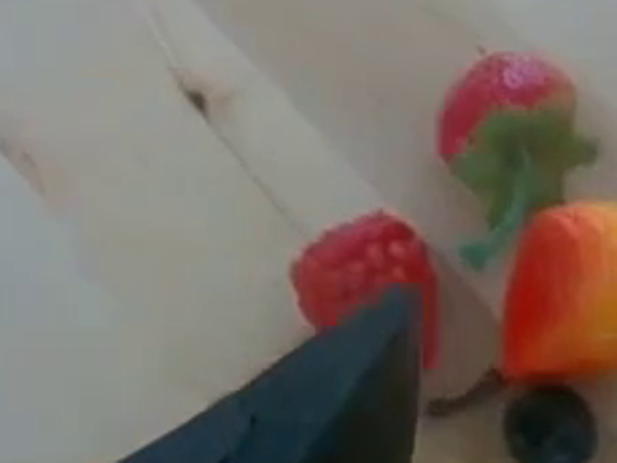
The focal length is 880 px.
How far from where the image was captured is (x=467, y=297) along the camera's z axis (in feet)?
0.508

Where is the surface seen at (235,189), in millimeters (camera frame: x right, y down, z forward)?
(-12, -8, 168)

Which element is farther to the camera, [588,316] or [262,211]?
[262,211]

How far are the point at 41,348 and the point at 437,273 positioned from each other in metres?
0.069

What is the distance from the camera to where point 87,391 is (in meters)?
0.163

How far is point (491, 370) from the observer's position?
0.493 feet

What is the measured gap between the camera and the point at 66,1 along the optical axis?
0.186 meters

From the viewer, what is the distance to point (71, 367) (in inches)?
6.47

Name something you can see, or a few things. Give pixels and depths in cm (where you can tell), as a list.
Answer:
- strawberry (510, 114): 14.2 cm
- raspberry (362, 273)
- orange-yellow fruit (588, 297): 12.5 cm

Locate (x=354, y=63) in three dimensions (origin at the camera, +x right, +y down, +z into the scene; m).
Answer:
(0.009, -0.033, 0.172)

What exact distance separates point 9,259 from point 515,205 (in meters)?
0.091

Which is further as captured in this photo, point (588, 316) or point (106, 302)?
point (106, 302)

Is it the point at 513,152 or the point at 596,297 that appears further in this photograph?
the point at 513,152

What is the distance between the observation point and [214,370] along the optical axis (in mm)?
160

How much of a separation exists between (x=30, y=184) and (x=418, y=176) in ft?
0.234

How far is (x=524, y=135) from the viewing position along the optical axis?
0.144m

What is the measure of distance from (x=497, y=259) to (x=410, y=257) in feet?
0.073

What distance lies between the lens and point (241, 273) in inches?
6.44
